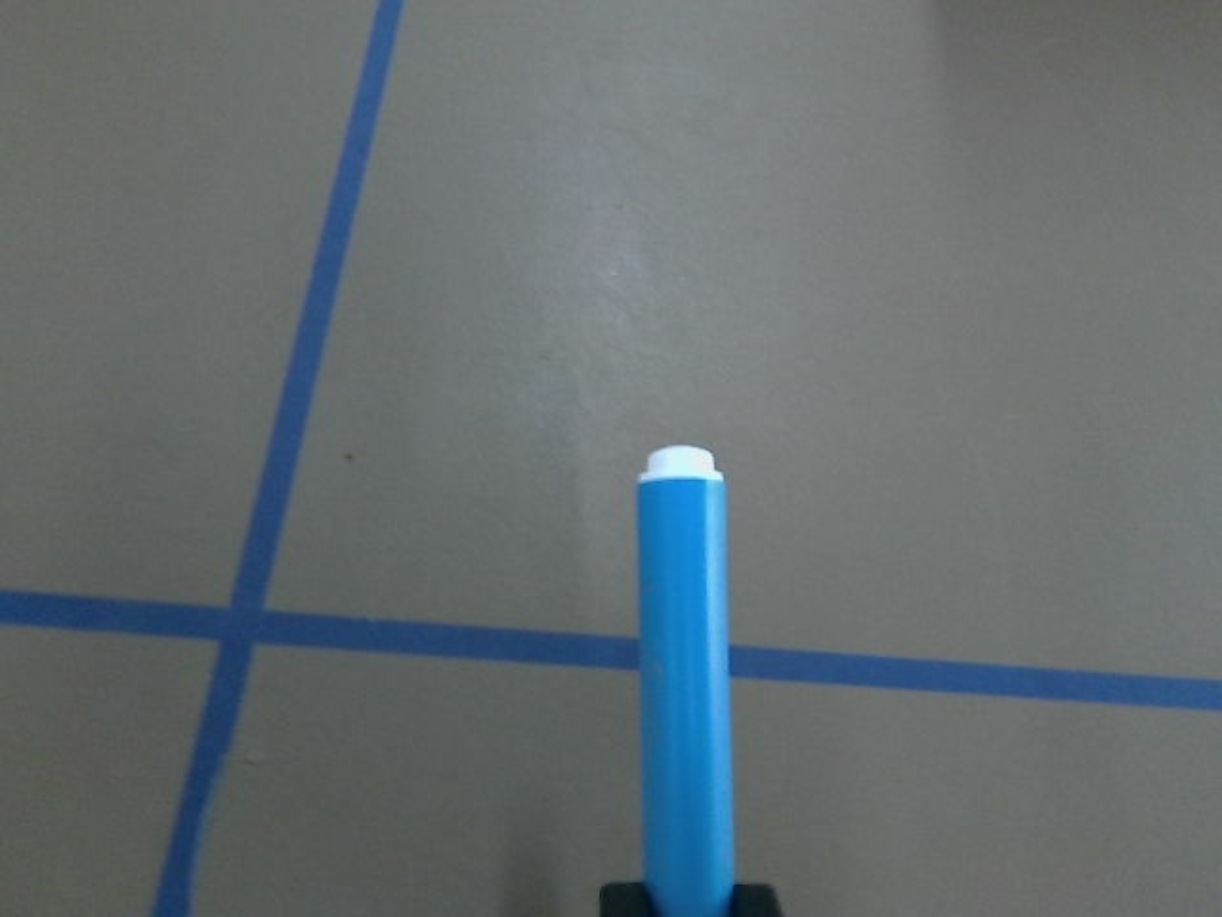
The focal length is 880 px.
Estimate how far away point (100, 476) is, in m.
0.280
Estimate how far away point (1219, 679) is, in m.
0.301
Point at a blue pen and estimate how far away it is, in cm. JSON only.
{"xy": [680, 495], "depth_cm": 16.1}
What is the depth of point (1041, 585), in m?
0.306
